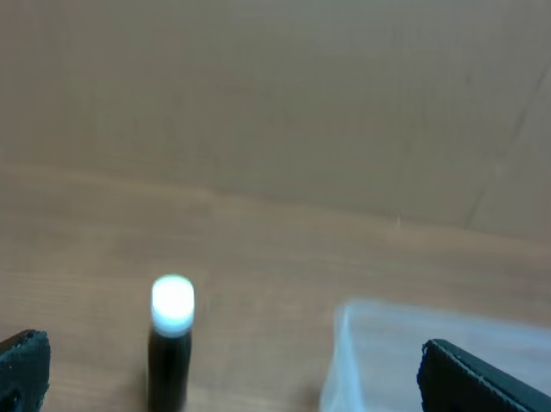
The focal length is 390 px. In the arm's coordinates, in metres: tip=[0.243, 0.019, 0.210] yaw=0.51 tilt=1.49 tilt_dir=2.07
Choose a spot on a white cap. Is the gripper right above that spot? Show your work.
White cap: at (172, 288)
Going straight down, the gripper lands: below the image
Error right in the image: about -0.027 m
Error up in the image: about 0.145 m
Image right, in the arm's axes = (cos(yaw), sin(yaw)) = (cos(0.51), sin(0.51)) = (0.873, 0.488)
Image up, in the arm's axes = (-sin(yaw), cos(yaw)) = (-0.488, 0.873)
Move = error right * image right + error up * image up = -0.027 * (0.873, 0.488) + 0.145 * (-0.488, 0.873) = (-0.094, 0.113) m
Goal = tip + move = (0.243, 0.019) + (-0.094, 0.113) = (0.149, 0.132) m
Distance to move = sqrt((-0.094)^2 + 0.113^2) = 0.147 m
Lined up (within 0.02 m)? 0.147 >= 0.02, so no
